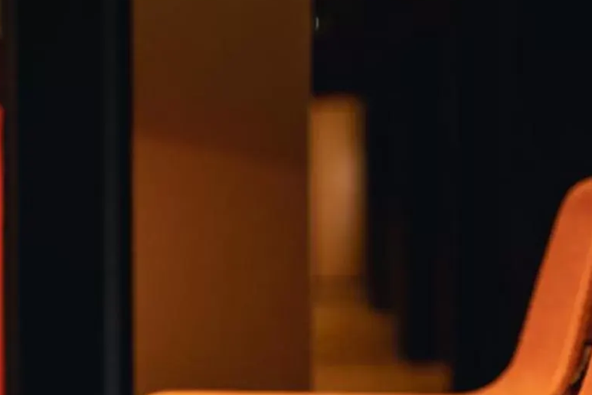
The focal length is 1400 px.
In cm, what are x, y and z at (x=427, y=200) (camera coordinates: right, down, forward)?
(90, 3, 970)

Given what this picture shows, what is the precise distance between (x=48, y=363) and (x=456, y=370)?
245 centimetres

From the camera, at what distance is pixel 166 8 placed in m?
2.02

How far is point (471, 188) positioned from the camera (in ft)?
17.0

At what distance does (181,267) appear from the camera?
77.7 inches

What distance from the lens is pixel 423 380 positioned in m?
8.49

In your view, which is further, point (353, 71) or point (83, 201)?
point (353, 71)

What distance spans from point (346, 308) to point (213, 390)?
13.4 meters

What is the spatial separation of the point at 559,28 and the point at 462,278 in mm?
946

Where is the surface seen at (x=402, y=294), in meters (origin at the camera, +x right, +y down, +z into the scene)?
(0.79, 0.72, 10.40)

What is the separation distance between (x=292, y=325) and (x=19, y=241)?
1.15 metres

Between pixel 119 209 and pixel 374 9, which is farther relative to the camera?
pixel 374 9

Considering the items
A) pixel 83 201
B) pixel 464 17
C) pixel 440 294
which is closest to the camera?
pixel 83 201

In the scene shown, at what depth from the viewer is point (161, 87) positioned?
2010mm

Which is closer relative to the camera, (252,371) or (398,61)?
(252,371)

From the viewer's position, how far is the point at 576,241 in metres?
1.81

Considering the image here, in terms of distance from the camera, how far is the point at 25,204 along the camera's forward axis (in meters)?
2.95

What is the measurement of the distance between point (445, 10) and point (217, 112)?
786cm

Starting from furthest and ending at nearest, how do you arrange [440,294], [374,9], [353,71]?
1. [353,71]
2. [374,9]
3. [440,294]

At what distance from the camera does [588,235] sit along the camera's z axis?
177cm

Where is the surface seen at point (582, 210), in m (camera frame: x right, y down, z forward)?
(0.36, 0.02, 1.82)

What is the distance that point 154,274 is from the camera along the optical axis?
1972mm

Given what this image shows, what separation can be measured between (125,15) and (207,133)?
4.52ft
